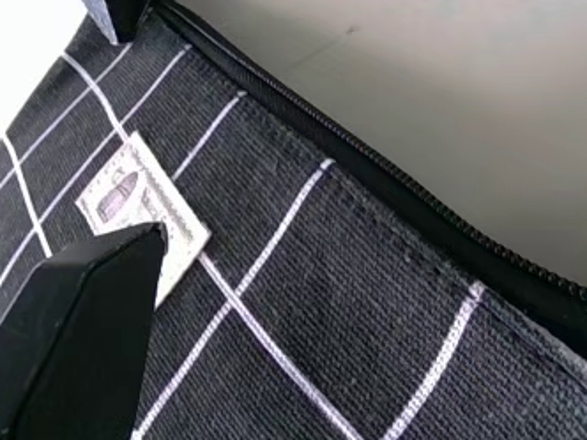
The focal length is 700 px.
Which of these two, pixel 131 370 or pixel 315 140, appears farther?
pixel 315 140

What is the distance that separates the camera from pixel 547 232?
0.108 m

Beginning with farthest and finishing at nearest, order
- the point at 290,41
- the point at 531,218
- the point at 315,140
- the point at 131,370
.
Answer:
the point at 290,41 > the point at 315,140 > the point at 531,218 > the point at 131,370

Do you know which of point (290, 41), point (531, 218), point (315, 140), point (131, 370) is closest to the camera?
point (131, 370)

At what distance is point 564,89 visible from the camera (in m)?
0.115

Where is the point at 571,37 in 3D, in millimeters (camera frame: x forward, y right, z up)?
(118, 48, 31)

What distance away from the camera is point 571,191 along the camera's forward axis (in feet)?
0.350

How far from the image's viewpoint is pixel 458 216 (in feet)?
0.364

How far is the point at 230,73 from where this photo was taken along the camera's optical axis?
0.538ft

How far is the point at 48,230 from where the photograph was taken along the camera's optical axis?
0.619 feet

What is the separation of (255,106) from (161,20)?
2.37 inches

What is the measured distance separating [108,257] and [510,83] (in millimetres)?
76

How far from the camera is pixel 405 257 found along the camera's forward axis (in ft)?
0.372

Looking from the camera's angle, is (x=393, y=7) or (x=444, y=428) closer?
(x=444, y=428)

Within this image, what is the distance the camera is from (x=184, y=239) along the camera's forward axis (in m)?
0.149

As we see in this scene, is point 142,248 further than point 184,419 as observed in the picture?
No

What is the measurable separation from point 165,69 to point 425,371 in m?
0.113

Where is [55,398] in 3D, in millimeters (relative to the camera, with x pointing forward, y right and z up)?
(68, -22, -17)

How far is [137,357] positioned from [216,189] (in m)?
0.063

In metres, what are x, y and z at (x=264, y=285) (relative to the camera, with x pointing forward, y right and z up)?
(0.131, -0.005, -0.012)

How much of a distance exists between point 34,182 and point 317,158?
0.105 meters

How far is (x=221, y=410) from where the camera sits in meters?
0.127
